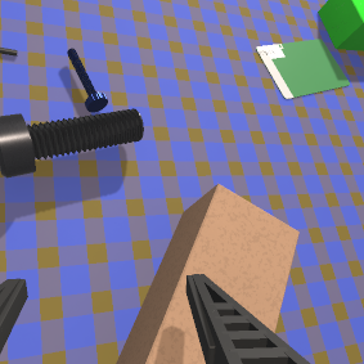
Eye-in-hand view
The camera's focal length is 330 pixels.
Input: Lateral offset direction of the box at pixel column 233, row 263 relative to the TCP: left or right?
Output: Right!
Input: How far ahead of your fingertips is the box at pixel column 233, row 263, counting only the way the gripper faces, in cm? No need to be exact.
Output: 2 cm.
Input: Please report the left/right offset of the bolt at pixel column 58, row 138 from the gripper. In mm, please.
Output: 28 mm left or so.
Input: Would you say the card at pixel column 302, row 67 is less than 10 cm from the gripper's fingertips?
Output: no
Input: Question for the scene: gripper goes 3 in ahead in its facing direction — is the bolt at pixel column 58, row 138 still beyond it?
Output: no
